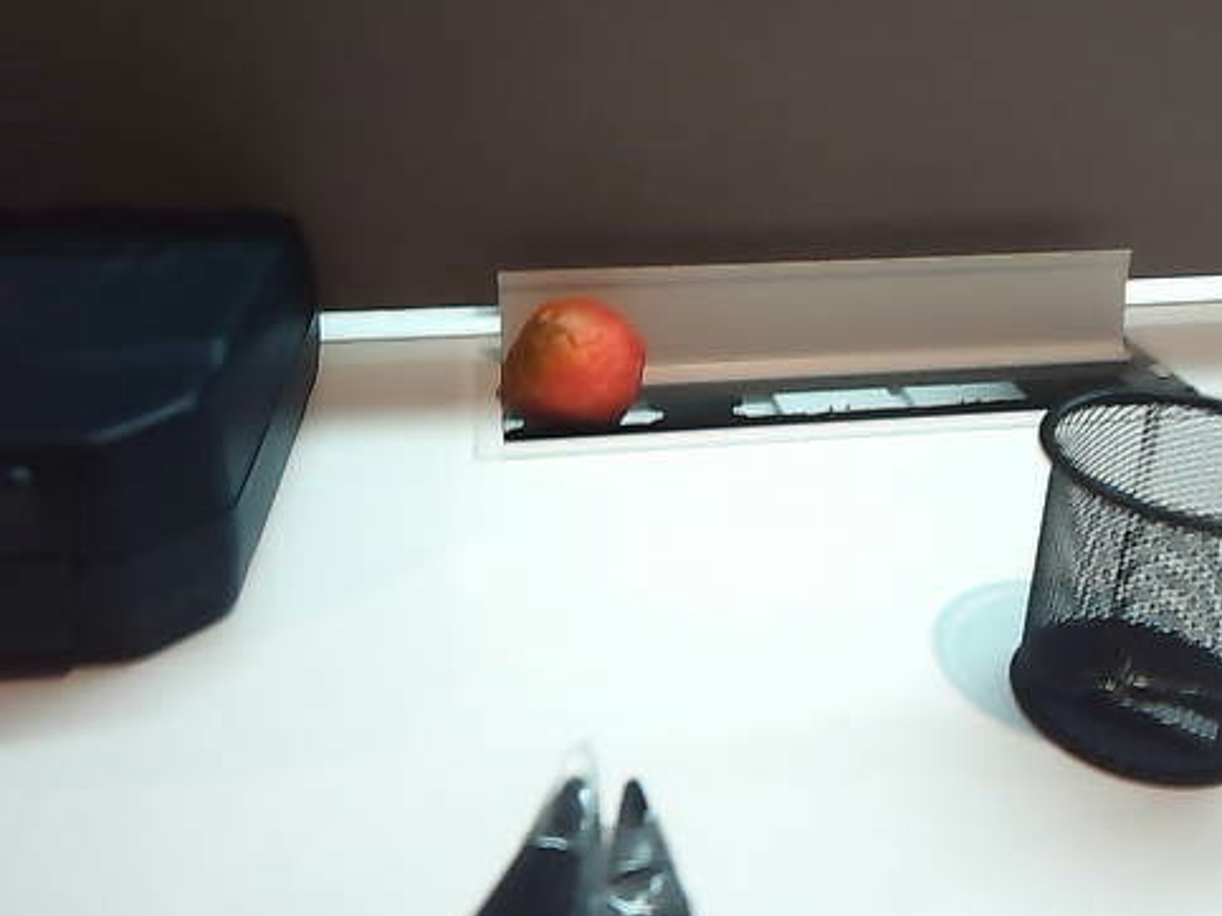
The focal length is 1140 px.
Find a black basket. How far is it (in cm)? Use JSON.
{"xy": [1129, 606], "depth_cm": 34.5}
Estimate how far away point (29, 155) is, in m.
0.576
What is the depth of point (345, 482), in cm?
52.1
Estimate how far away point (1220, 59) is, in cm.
66.9
